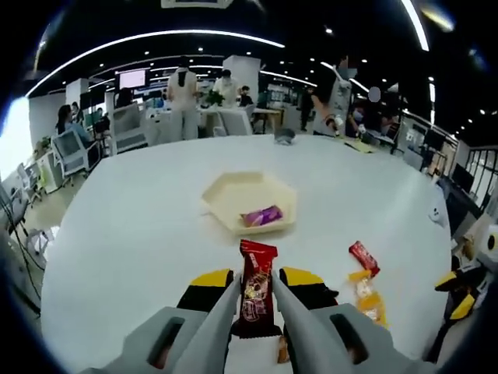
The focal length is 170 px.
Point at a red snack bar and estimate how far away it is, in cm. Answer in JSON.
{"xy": [359, 251], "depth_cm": 25.9}
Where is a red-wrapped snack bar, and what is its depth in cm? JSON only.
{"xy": [254, 323], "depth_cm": 7.8}
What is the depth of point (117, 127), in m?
1.286
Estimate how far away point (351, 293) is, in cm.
19.7
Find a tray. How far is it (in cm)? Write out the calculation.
Pixel: (236, 194)
Opposite edges: (207, 204), (296, 201)
Apparent span = √((296 - 207)² + (204 - 201)²) = 89 px
Physical span ≈ 19.0 cm
Distance from the camera = focal length · physical span / apparent span = 170 · 19.0 / 89 = 36.3 cm
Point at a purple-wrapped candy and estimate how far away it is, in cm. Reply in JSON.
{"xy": [261, 217], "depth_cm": 31.3}
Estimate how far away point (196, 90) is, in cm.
172.1
